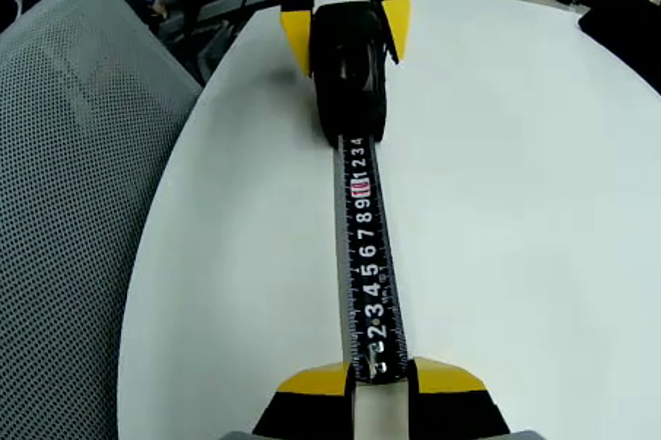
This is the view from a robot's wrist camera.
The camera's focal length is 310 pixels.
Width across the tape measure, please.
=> 23 millimetres
